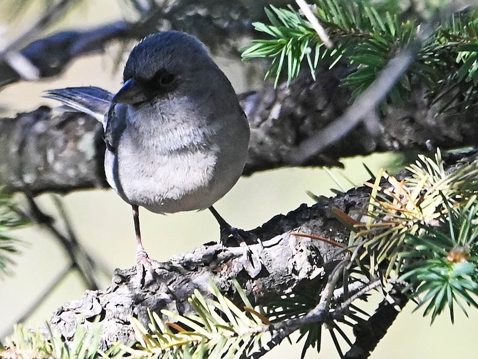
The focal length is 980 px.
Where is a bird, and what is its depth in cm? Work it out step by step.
Location: (169, 129)
Opposite edges: (145, 38), (222, 240)
Size in pixels = √((222 − 145)² + (240 − 38)²) = 216 px
True size ≈ 9.3 cm
Depth = focal length × true size / size in pixels = 980 × 9.3 / 216 = 42.2 cm
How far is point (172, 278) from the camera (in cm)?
32.4
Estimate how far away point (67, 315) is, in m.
0.306
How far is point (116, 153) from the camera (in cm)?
43.4
